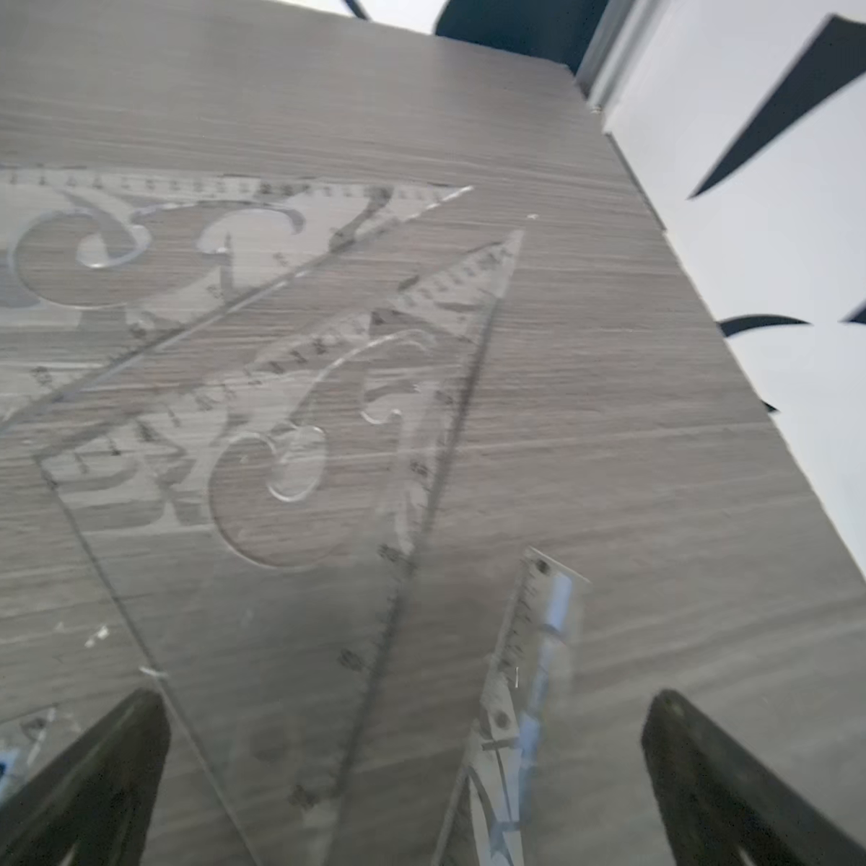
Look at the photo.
(1) Give the lateral move that would center the gripper on the ruler at pixel 57,268. Answer in a sentence.
Solution: It's 0.141 m to the left.
(2) I'm the arm. In my wrist camera, how far is the ruler at pixel 57,268 above or below where I'm pointing? Tell me briefly.
Solution: Just 0.059 m up.
(3) Is the gripper going to be short of the ruler at pixel 57,268 even after moving 0.2 m in the direction it points?
Solution: nope
